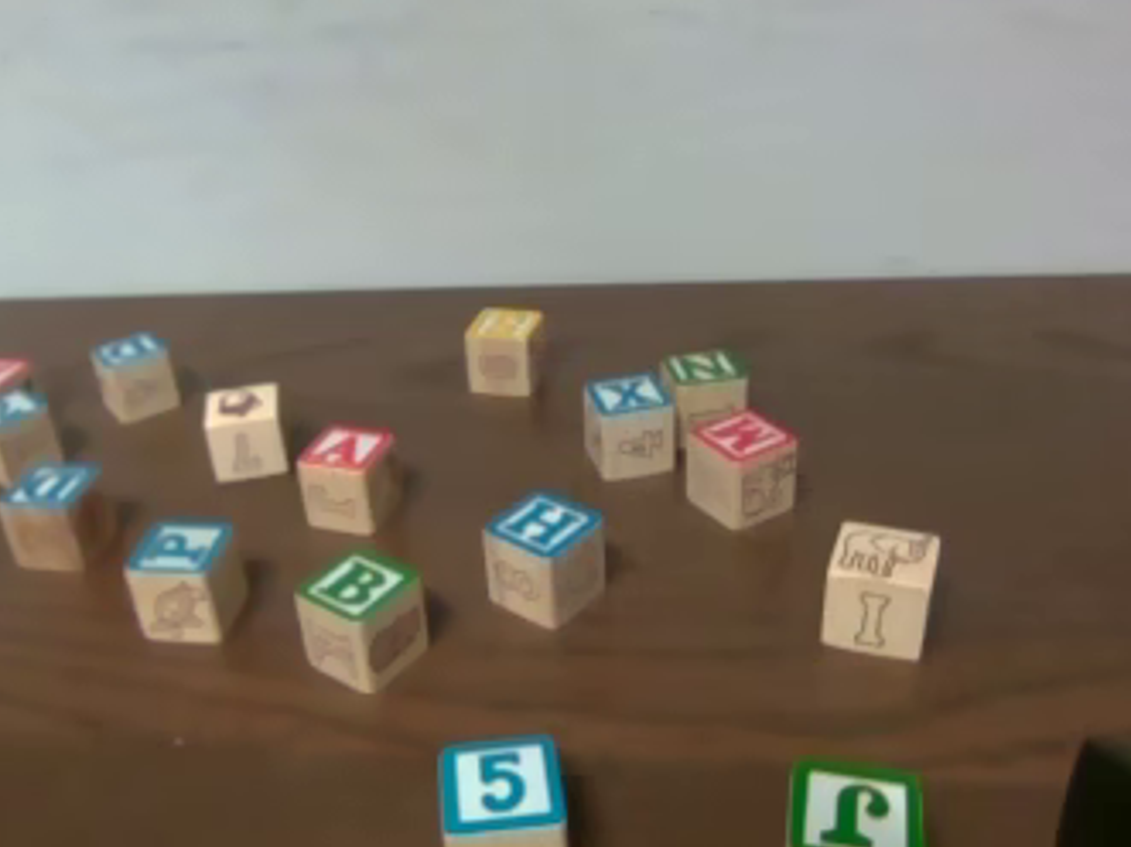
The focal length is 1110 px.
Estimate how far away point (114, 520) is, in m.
0.443
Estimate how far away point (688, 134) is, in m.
0.572
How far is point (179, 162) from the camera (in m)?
0.618
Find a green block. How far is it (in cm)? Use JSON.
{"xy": [852, 800], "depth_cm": 26.4}
